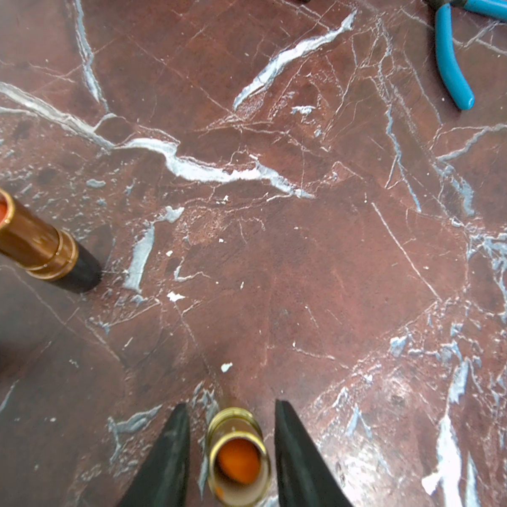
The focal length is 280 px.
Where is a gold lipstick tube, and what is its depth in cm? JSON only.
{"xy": [42, 247], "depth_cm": 10.0}
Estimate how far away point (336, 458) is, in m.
0.13
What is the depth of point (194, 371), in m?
0.13
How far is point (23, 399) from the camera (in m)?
0.13
